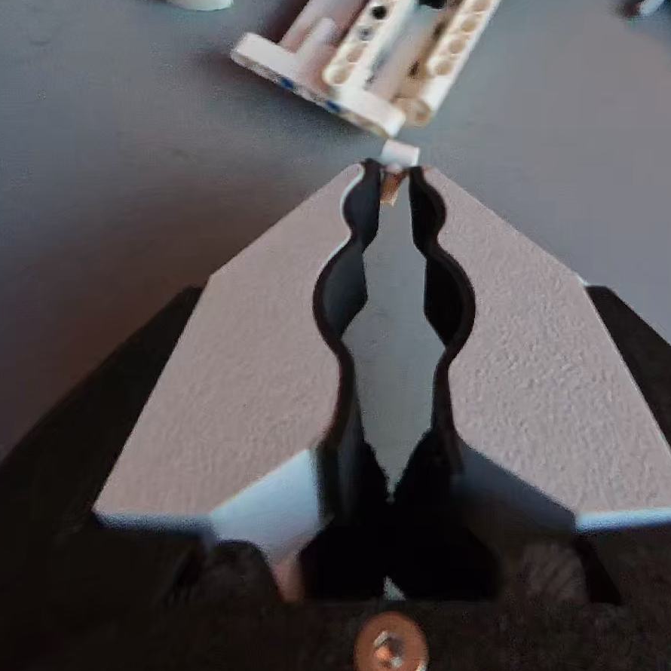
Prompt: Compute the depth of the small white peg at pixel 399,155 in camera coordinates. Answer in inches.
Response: 6

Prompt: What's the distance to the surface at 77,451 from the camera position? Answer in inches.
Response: 3

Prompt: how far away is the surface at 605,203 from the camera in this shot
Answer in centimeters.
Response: 17

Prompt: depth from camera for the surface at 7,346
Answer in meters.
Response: 0.18

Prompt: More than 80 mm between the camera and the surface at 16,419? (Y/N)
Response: Y

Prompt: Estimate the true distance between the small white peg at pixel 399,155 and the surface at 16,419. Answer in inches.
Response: 5

